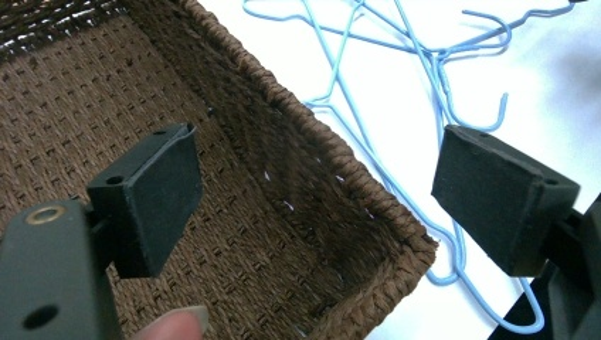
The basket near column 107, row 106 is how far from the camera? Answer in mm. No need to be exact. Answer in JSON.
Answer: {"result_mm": 267}
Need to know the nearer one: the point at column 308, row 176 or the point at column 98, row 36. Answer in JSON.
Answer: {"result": "point at column 308, row 176"}
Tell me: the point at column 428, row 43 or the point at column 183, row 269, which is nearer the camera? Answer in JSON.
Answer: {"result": "point at column 183, row 269"}
